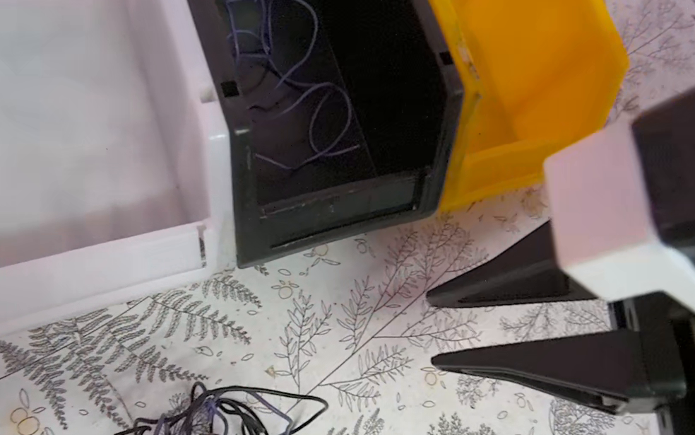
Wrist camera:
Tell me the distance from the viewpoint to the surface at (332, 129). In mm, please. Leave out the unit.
298
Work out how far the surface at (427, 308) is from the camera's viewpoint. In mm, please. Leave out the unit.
283
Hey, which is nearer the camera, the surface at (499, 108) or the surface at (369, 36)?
surface at (369, 36)
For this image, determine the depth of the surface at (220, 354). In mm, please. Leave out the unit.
230
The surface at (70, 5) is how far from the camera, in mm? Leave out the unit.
262
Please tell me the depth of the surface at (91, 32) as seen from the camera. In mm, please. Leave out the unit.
261
